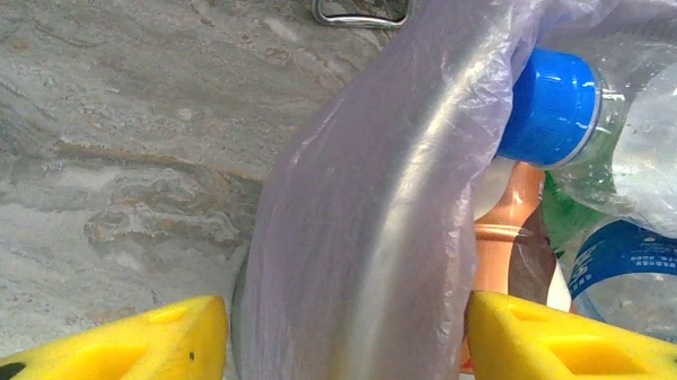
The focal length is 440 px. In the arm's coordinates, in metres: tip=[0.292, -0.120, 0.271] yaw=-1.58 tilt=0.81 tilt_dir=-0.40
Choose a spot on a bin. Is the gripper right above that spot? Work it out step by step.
Bin: at (407, 185)
Going straight down, the gripper lands at: (345, 318)
Error right in the picture ≈ 0.001 m
Error up in the picture ≈ 0.024 m
Picture right, in the arm's axes = (cos(yaw), sin(yaw)) = (cos(-1.58), sin(-1.58)) = (-0.009, -1.000)
Picture up, in the arm's axes = (-sin(yaw), cos(yaw)) = (1.000, -0.009)
Move = error right × picture right + error up × picture up = 0.001 × (-0.009, -1.000) + 0.024 × (1.000, -0.009) = (0.024, -0.001) m
New position = tip + move = (0.292, -0.120) + (0.024, -0.001) = (0.316, -0.121) m
Distance to move = √(0.024² + (-0.001)²) = 0.024 m
Lined up (within 0.02 m)? 0.024 ≥ 0.02, so no
